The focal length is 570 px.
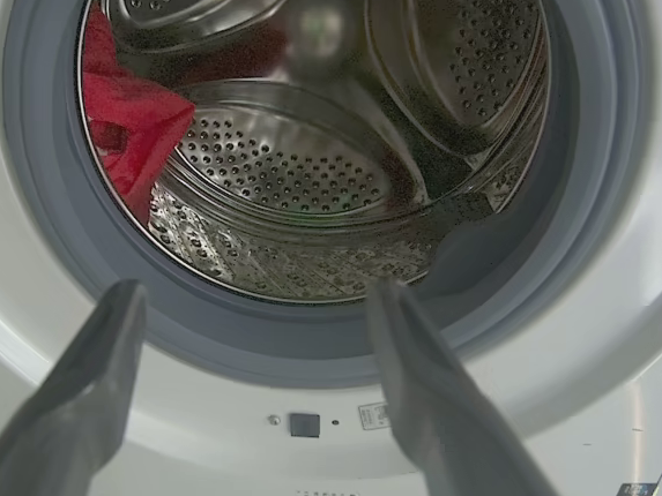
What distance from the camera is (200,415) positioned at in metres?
0.423

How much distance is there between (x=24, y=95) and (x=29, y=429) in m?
0.287

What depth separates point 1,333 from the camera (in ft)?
1.240

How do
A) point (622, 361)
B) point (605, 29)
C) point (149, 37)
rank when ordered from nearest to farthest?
point (605, 29)
point (622, 361)
point (149, 37)

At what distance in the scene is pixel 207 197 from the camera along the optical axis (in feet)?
2.453

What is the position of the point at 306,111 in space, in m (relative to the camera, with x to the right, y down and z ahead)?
(-0.031, -0.165, 0.699)

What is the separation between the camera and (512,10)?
24.54 inches

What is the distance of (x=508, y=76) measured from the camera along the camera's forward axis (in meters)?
0.659

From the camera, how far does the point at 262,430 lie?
0.428 m

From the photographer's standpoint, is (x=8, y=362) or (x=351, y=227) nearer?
(x=8, y=362)

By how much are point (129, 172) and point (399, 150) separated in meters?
0.360

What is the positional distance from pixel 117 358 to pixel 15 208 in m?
0.304

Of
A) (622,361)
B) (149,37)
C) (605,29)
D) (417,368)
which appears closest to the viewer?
(417,368)

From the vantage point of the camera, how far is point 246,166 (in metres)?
0.741

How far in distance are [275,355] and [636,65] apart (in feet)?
0.877

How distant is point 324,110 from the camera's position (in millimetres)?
697

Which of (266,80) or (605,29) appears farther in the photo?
(266,80)

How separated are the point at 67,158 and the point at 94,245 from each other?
57mm

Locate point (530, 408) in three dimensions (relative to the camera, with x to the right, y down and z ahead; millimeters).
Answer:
(133, 109, 400)

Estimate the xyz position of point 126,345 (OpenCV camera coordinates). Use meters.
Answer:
(-0.034, 0.016, 0.093)

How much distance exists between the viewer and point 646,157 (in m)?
0.319

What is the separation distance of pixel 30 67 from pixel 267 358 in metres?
0.233

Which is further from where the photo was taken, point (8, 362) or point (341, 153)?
point (341, 153)
